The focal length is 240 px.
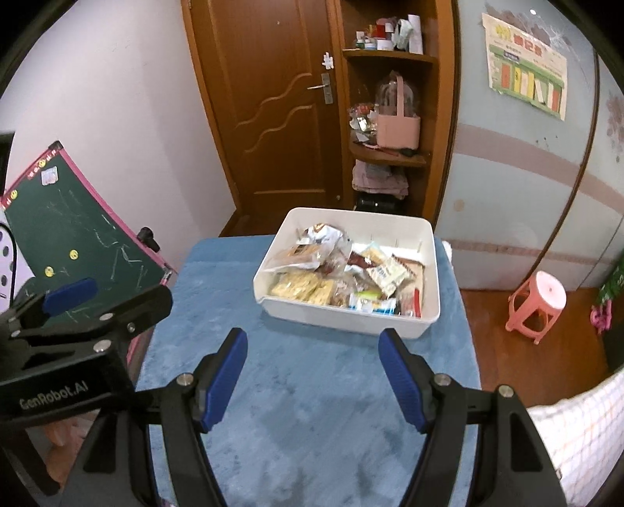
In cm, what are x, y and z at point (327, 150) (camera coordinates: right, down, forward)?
(9.0, -71.5, 133.2)

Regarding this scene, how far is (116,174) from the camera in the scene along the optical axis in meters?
0.685

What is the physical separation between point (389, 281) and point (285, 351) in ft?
0.714

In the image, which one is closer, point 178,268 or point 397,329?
point 397,329

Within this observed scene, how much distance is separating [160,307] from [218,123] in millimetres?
1587

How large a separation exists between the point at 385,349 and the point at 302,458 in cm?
29.2

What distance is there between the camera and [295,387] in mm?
348

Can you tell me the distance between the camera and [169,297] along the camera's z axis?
11.0 cm

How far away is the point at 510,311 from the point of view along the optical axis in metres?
0.937

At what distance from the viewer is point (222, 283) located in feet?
1.674

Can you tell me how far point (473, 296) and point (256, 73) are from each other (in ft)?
5.774

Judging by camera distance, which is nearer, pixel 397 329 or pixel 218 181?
pixel 397 329

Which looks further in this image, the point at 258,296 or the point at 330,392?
the point at 258,296

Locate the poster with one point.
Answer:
[526, 84]

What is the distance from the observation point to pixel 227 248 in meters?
0.585

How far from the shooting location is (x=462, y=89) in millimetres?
462

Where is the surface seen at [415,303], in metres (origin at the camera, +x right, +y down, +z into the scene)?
(0.182, 0.063, 0.390)

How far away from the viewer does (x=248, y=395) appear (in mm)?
344
